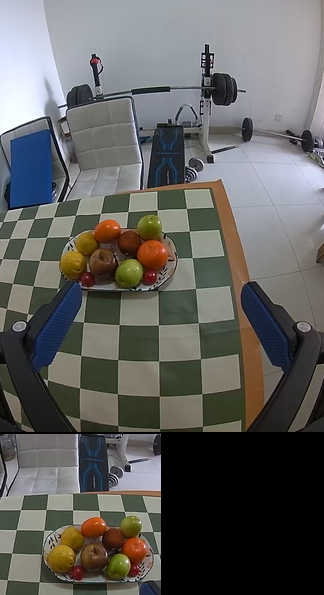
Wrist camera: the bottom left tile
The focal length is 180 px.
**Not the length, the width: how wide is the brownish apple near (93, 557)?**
6.2 cm

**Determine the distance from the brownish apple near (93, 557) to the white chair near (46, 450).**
89.1 cm

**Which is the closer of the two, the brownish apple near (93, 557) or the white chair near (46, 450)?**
the brownish apple

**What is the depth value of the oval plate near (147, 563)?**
41.2 cm

